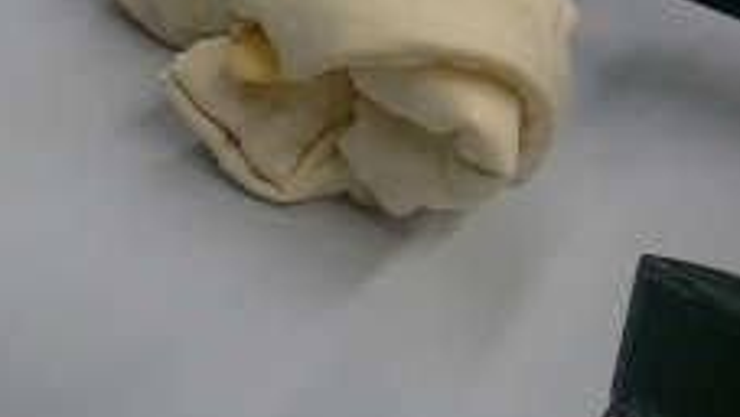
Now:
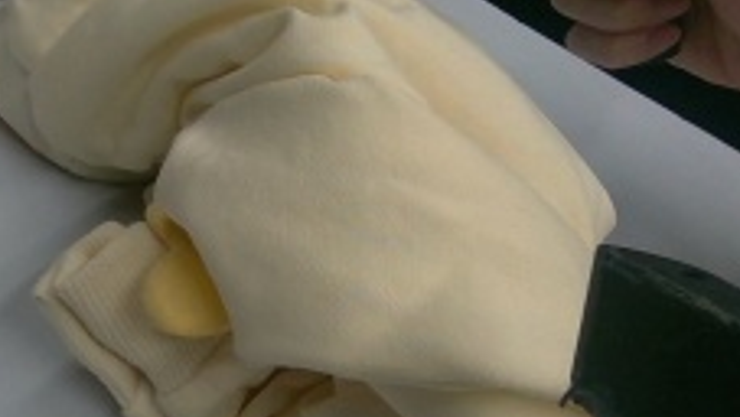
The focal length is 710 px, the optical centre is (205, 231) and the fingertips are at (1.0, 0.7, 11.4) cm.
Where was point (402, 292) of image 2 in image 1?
[377, 9]
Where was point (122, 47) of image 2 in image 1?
out of view
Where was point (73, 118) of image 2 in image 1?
out of view
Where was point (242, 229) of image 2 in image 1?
out of view
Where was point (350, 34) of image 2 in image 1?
out of view
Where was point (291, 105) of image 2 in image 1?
out of view
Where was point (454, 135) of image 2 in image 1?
out of view
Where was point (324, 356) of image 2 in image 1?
[331, 51]
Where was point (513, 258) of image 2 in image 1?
out of view
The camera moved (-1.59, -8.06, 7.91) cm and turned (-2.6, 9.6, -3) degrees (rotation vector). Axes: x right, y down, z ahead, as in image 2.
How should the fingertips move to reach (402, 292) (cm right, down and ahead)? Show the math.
Same point in image 1: (377, 9)
Lens distortion: small
Without the rotation = (377, 9) rotated by (2.6, -9.6, 3) degrees = (268, -14)
Parallax in y = -14 - 292 = -306 px
Pixels from centre = -14 - 231 = -245 px
Depth = (focal length * move down - pixels from centre * move ahead) / parallax = (710 * (-8.06) - (-245) * 7.91) / (-306) = (-5722.6 - (-1937.95)) / (-306) = -3784.65 / (-306) = 12.4 cm
Right of the camera = (x - centre x) * depth / focal length = (402 - 205) * 12.4 / 710 = 3.4 cm
Down from the camera = (y - centre y) * depth / focal length = (292 - 231) * 12.4 / 710 = 1.1 cm
From the fingertips = (right, down, depth) - fingertips = (3.4, 1.1, 12.4) - (1.0, 0.7, 11.4) = (2.4, 0.4, 1.0) cm
Between the fingers? maybe
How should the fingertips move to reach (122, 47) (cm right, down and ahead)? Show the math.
Same point in image 1: out of view, so can't triangulate
Depth by eye: about 17.9 cm
Right of the camera = (x - centre x) * depth / focal length = (122 - 205) * 17.9 / 710 = -2.1 cm
Down from the camera = (y - centre y) * depth / focal length = (47 - 231) * 17.9 / 710 = -4.6 cm
From the fingertips = (right, down, depth) - fingertips = (-2.1, -4.6, 17.9) - (1.0, 0.7, 11.4) = (-3.1, -5.3, 6.5) cm
Between the fingers? no
